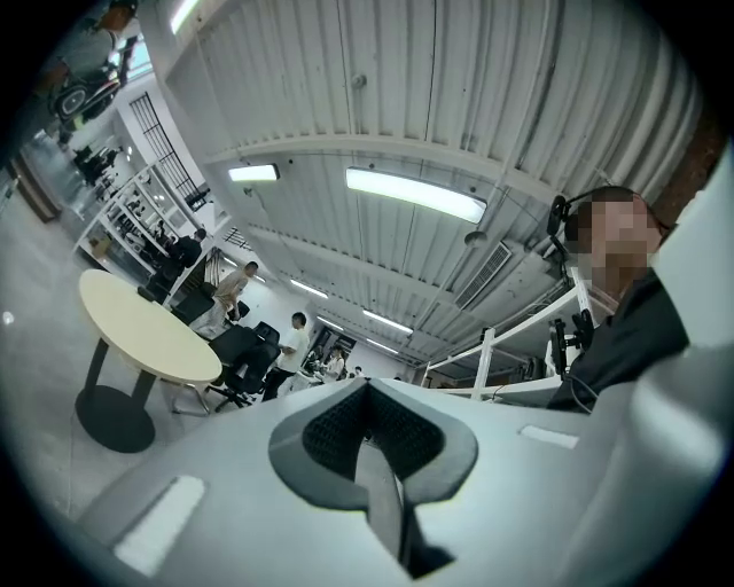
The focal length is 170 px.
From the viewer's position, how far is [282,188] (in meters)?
2.419

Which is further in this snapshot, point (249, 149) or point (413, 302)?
point (413, 302)

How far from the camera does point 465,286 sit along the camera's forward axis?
2415mm

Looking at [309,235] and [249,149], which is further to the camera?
[309,235]

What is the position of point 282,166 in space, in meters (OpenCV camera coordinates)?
(-1.189, -1.812, 2.025)

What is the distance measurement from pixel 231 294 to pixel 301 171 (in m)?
2.160

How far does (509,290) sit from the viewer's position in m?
1.646

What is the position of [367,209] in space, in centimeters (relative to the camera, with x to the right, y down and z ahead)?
(2.3, -108.6, 211.8)

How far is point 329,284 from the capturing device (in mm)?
4732

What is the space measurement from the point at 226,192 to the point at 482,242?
4969 millimetres

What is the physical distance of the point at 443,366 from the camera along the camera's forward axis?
8.187 feet

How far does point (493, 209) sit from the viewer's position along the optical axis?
135.9 cm

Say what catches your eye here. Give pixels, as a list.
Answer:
- table [143,333]

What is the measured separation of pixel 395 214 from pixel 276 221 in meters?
2.685

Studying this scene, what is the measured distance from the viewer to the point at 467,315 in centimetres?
296.6

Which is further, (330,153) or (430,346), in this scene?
(430,346)

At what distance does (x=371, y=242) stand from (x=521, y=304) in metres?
2.225

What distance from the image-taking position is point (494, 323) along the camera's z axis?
223.3 centimetres
